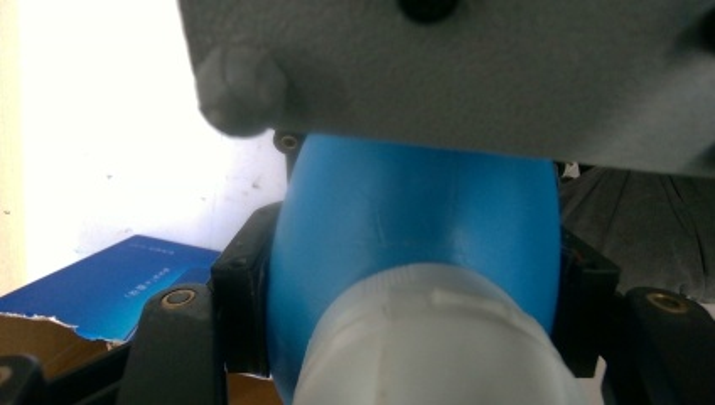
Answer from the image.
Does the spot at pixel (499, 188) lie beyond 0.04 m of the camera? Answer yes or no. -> yes
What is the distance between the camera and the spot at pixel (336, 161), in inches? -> 3.0 in.
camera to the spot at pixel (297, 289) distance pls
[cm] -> That's 7.4 cm.
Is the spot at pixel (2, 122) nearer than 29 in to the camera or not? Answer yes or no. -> yes
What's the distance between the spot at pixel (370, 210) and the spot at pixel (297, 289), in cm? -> They're about 2.2 cm apart.
